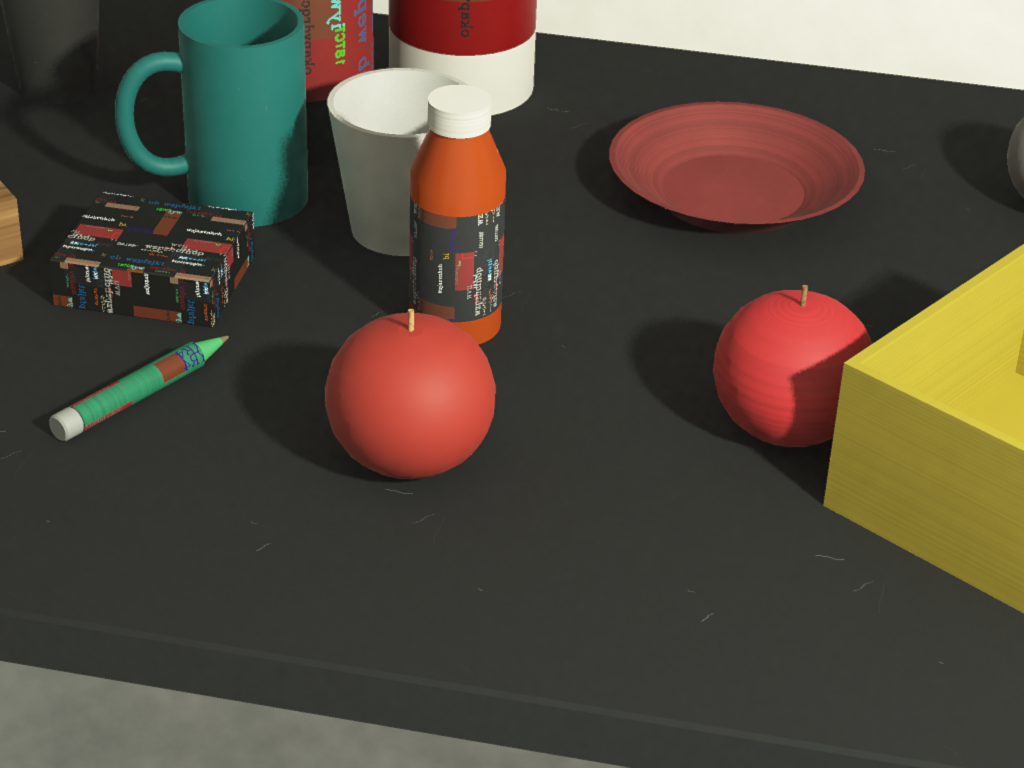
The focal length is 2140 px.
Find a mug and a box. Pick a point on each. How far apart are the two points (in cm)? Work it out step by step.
Mug: pixel (233, 107), depth ≈ 111.0 cm
Box: pixel (153, 259), depth ≈ 106.7 cm
Difference across the image ≈ 8.8 cm
Depth difference = 111.0 - 106.7 = 4.3 cm
Distance = sqrt(difference across the image^2 + depth difference^2) = sqrt(8.8^2 + 4.3^2) = 9.8 cm
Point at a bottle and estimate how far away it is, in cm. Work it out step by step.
Position in the image: (458, 214)
Opposite edges: (410, 213), (504, 214)
Size in the image = sqrt((504 - 410)^2 + (214 - 213)^2) = 94 px
True size ≈ 4.5 cm
Distance from the camera = focal length * true size / size in the image = 2140 * 4.5 / 94 = 102.4 cm
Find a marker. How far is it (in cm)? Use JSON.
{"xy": [132, 388], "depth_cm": 100.2}
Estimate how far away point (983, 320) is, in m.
0.998
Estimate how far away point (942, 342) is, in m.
0.974
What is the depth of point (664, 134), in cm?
122.4
